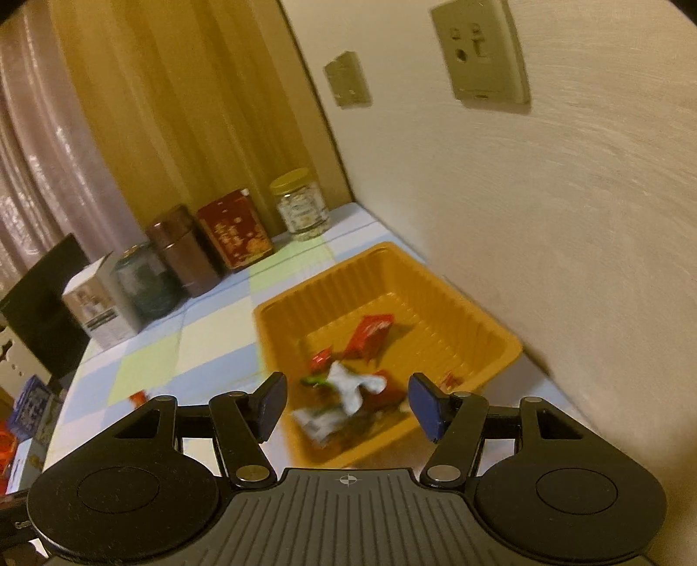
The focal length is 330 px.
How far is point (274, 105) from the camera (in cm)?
61.7
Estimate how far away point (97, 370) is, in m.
0.595
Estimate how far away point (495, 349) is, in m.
0.274
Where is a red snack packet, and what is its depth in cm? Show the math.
Pixel: (369, 337)
Endpoints: (356, 329), (383, 343)
Apparent size = sqrt((383 - 356)^2 + (343 - 329)^2) = 30 px
Actual size ≈ 3.6 cm
Depth = focal length * actual size / apparent size = 330 * 3.6 / 30 = 39.6 cm
